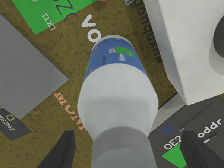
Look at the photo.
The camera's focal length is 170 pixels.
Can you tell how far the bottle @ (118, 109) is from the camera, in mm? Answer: 91mm
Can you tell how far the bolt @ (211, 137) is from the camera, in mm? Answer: 235mm
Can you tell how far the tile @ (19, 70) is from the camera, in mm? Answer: 216mm
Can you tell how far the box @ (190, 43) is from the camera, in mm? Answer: 143mm
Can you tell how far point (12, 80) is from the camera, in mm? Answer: 222mm
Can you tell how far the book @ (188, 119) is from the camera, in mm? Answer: 223mm
